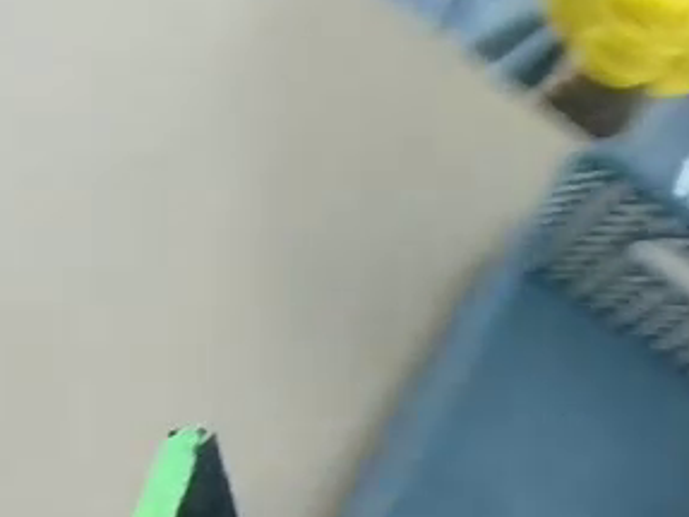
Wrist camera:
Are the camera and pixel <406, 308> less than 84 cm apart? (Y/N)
Y
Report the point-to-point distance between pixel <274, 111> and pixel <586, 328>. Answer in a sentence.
The distance from pixel <274, 111> to pixel <586, 328> is 23.2 cm.
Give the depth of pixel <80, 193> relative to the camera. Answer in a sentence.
The distance from the camera to pixel <80, 193> is 47.4 cm.
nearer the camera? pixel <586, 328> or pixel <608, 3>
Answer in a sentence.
Of pixel <586, 328> and pixel <608, 3>, the camera is closer to pixel <586, 328>.
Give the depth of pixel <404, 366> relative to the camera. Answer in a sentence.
Pixel <404, 366> has a depth from the camera of 48.8 cm.
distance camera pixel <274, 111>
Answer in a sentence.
The camera depth at pixel <274, 111> is 52.3 cm.
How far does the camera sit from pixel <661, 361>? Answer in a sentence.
Pixel <661, 361> has a depth from the camera of 52.7 cm.
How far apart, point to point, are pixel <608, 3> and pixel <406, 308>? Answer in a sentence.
The Euclidean distance from pixel <608, 3> to pixel <406, 308> measures 35.2 cm.
